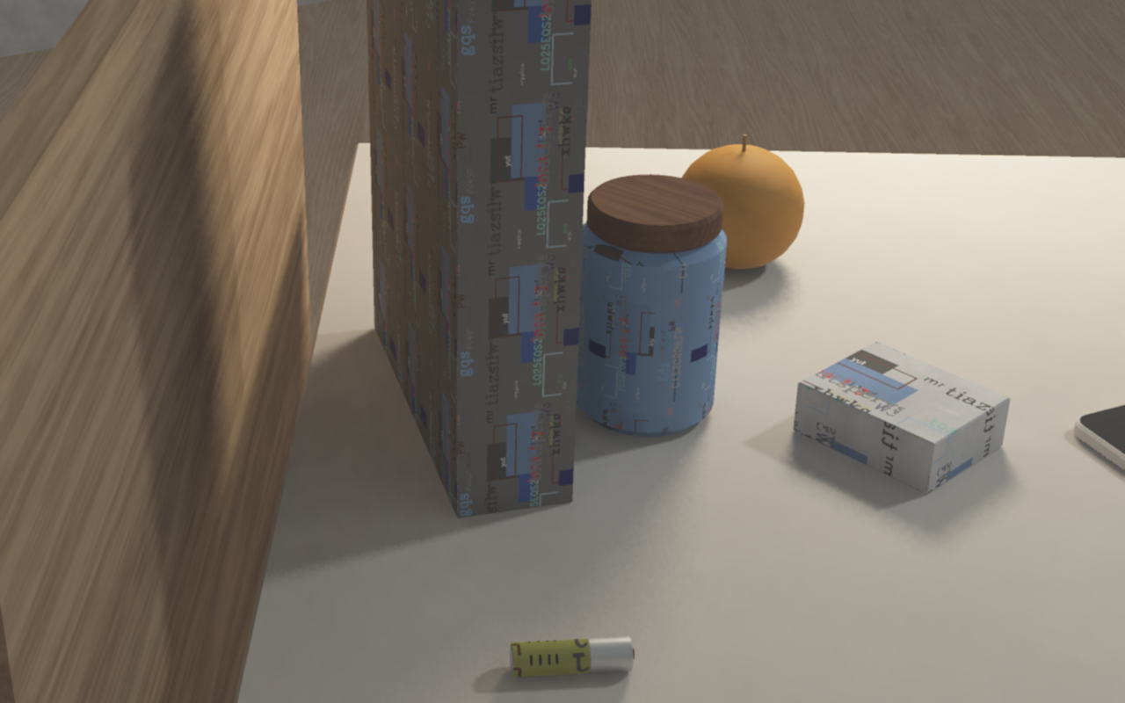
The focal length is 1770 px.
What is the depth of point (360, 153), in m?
1.233
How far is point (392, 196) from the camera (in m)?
0.904
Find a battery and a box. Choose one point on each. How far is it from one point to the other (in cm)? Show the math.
Battery: pixel (571, 656), depth ≈ 72.8 cm
Box: pixel (901, 416), depth ≈ 87.5 cm
Difference across the image ≈ 18.8 cm
Depth difference = 87.5 − 72.8 = 14.7 cm
Distance = √(difference across the image² + depth difference²) = √(18.8² + 14.7²) = 23.9 cm
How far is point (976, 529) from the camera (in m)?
0.840
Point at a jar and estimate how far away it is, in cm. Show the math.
Position in the image: (649, 304)
Edge pixels: (646, 436), (657, 174)
Span in the image = √((657 − 646)² + (436 − 174)²) = 262 px
Physical span ≈ 13.2 cm
Depth = focal length × physical span / span in the image = 1770 × 13.2 / 262 = 89.2 cm
